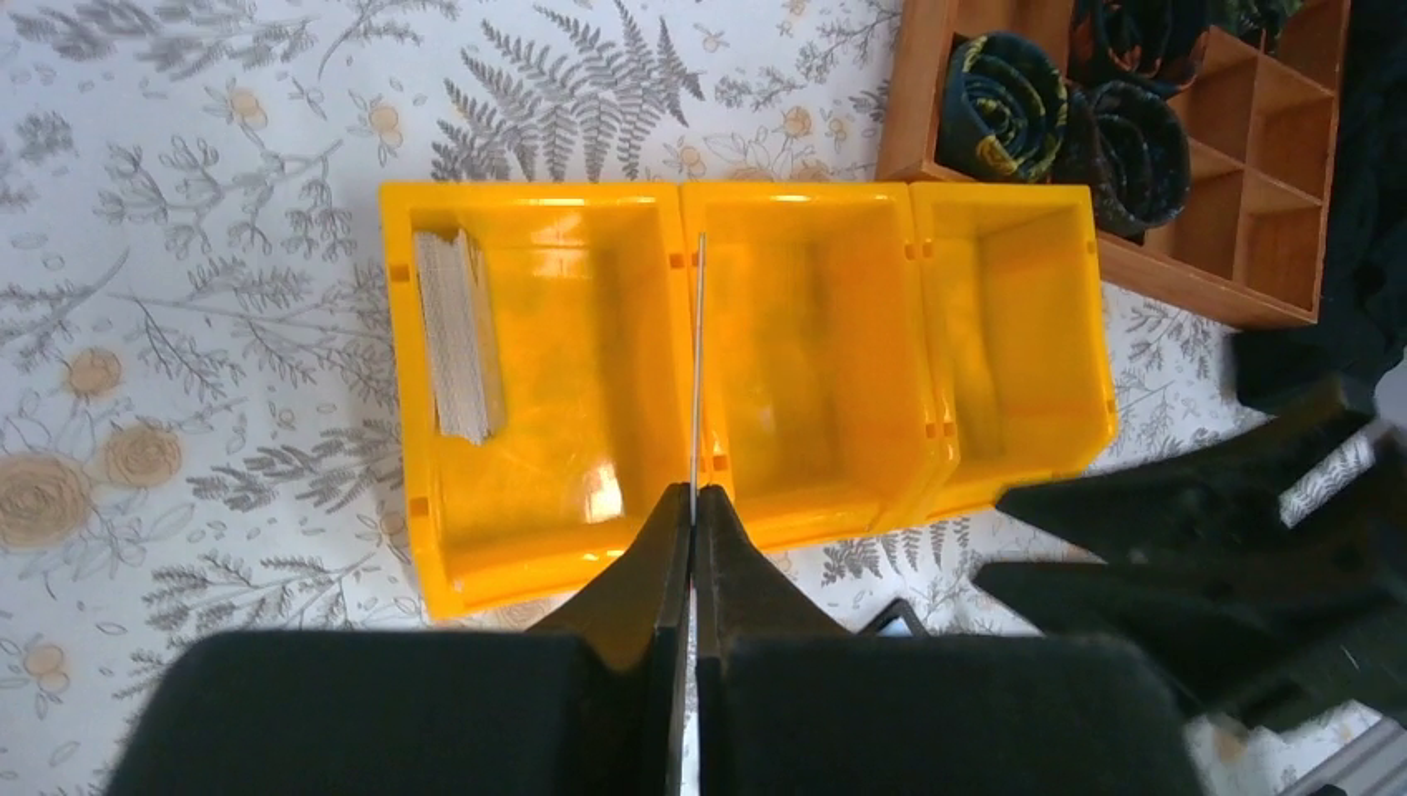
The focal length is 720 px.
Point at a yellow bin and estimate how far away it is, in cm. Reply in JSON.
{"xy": [530, 504], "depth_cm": 35.8}
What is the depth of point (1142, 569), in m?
0.233
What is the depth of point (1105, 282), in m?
0.501
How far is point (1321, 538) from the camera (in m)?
0.220
